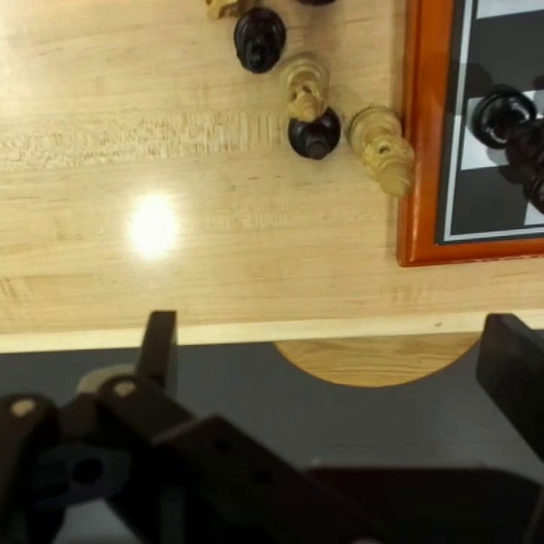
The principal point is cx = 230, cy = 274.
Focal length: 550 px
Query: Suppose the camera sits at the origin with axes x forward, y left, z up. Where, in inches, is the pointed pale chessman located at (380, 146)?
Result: (11.2, -3.1, 2.6)
